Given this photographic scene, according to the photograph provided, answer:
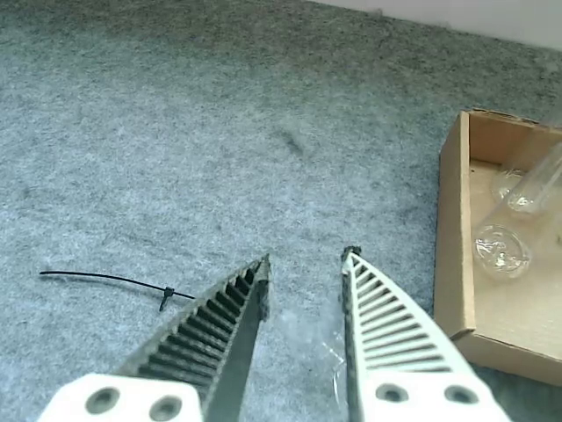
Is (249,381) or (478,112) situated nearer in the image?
(249,381)

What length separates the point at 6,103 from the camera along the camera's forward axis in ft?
0.977

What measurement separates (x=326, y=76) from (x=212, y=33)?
0.366 ft

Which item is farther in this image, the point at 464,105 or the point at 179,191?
the point at 464,105

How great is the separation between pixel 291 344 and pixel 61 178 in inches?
7.26

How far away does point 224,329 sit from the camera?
104 millimetres

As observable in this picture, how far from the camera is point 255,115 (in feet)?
0.999

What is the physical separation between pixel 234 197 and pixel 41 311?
12.7cm

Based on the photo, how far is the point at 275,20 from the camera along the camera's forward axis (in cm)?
37.1

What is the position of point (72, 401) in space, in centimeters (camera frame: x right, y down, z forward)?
(-3.8, 3.5, 7.2)

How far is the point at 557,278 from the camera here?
242 mm

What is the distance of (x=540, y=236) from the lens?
10.15 inches

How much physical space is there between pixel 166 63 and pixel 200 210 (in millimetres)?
150

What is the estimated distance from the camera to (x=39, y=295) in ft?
0.726

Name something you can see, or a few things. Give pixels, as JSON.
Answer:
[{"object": "black cable tie", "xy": [168, 292]}]

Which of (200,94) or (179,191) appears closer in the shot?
(179,191)

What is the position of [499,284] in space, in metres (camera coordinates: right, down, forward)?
(0.130, 0.044, 0.238)

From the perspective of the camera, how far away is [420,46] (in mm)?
363
